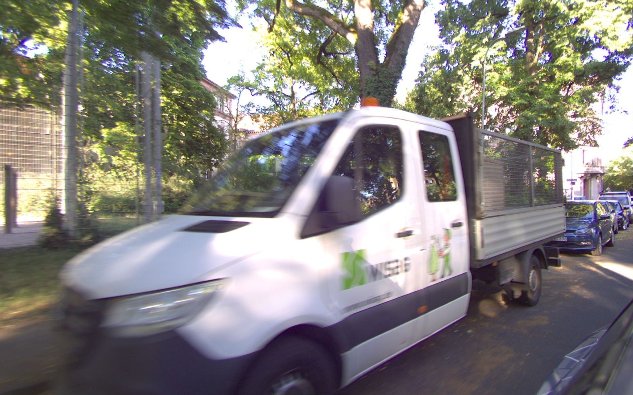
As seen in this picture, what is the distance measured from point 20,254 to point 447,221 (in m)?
7.06

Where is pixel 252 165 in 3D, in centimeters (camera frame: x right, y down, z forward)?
(-46, -21, 252)

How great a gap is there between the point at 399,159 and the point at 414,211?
46 cm

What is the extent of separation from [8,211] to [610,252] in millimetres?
16839

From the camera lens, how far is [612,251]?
890 cm

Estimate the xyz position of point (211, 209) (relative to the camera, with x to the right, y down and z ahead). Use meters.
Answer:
(-0.75, 0.11, 2.43)

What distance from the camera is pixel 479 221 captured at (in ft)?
11.1

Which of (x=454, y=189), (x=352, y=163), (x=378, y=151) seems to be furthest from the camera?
(x=454, y=189)

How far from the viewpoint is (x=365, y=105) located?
2532mm

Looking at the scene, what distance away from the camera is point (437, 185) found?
3281mm

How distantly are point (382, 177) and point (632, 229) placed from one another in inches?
710

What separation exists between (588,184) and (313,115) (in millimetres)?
57369

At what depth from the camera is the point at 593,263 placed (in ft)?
24.0

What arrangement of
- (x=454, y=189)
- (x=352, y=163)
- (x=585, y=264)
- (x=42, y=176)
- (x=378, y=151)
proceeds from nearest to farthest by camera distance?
(x=352, y=163) → (x=378, y=151) → (x=454, y=189) → (x=42, y=176) → (x=585, y=264)

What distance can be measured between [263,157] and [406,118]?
4.21 ft

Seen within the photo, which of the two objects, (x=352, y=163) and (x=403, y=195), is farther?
(x=403, y=195)

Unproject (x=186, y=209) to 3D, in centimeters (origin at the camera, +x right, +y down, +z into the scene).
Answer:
(-110, 13, 285)

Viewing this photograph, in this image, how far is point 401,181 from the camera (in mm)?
2742

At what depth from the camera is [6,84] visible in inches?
238

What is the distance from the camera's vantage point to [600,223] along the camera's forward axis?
8640 mm

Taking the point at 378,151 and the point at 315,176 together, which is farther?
the point at 378,151

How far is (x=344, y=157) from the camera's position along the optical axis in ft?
7.26

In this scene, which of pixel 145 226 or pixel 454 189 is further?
pixel 454 189
